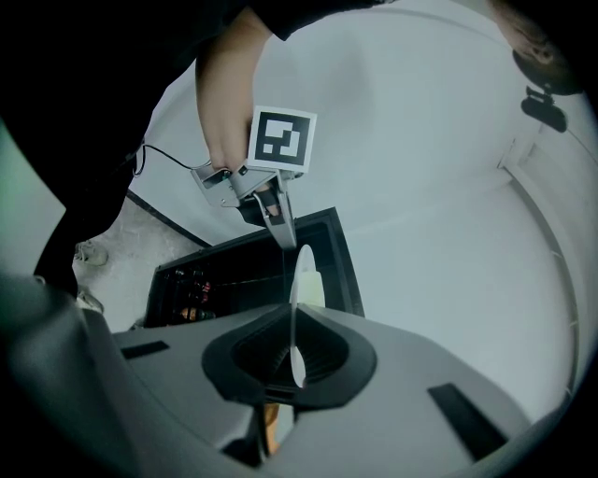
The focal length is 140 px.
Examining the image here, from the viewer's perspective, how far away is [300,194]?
0.696m

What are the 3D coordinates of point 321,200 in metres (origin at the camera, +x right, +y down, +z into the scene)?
(0.123, -0.193, 0.731)

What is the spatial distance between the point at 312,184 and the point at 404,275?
61.6cm

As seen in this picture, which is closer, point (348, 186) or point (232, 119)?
point (232, 119)

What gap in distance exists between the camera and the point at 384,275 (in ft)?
1.971

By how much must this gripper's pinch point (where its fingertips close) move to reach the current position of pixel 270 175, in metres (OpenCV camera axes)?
(-0.023, -0.116, 0.033)

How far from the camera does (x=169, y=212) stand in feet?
2.509

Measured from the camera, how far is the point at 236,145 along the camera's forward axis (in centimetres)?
13.4

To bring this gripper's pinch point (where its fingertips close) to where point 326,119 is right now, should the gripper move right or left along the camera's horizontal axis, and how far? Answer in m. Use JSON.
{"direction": "right", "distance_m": 0.106}

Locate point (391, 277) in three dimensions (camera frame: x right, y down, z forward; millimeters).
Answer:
(439, 195, 582)

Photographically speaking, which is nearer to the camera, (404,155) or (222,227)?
(404,155)

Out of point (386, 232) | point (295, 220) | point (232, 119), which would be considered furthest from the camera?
point (386, 232)

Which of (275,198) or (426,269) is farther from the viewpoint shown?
(426,269)

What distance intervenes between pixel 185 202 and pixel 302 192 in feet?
2.348

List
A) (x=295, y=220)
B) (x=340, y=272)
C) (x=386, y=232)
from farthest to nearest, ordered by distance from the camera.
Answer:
(x=386, y=232)
(x=295, y=220)
(x=340, y=272)

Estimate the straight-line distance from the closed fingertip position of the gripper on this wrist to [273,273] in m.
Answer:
0.530

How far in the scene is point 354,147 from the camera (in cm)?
50.3

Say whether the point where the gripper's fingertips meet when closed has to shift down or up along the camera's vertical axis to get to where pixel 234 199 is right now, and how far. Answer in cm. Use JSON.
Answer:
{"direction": "up", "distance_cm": 10.3}

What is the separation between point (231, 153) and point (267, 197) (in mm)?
67

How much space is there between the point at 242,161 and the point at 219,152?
1.43 inches

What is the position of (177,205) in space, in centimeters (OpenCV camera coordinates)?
(-77.4, -19.7, 73.5)

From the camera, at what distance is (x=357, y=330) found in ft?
0.216

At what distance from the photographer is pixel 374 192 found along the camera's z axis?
2.267ft

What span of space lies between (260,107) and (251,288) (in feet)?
2.332

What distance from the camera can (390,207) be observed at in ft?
2.422

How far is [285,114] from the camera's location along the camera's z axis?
11.6 cm

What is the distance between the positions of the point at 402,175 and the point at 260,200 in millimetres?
768
